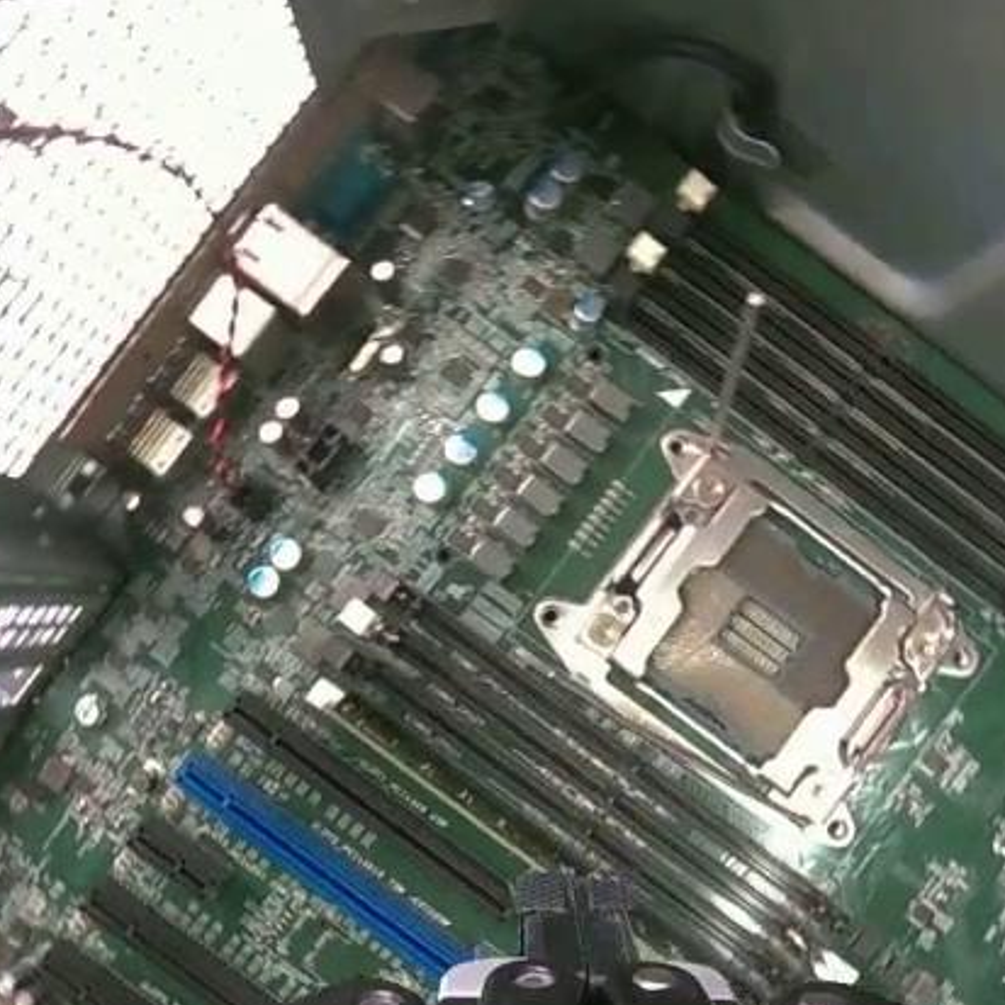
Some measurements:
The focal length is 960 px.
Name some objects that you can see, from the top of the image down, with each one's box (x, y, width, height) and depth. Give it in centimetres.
1. cylindrical capacitor: [548, 146, 38, 41], 25.0 cm
2. cylindrical capacitor: [523, 173, 42, 48], 24.9 cm
3. cylindrical capacitor: [569, 290, 37, 41], 24.8 cm
4. cylindrical capacitor: [475, 392, 36, 34], 24.7 cm
5. silver CPU socket: [535, 433, 441, 411], 25.3 cm
6. cylindrical capacitor: [443, 433, 36, 34], 24.6 cm
7. black PCIe slot: [380, 586, 469, 346], 25.1 cm
8. black PCIe slot: [360, 647, 445, 326], 25.2 cm
9. black PCIe slot: [346, 659, 428, 339], 25.1 cm
10. black PCIe slot: [229, 694, 282, 221], 24.2 cm
11. blue PCIe slot: [178, 754, 294, 224], 24.4 cm
12. black RAM slot: [127, 815, 107, 80], 24.1 cm

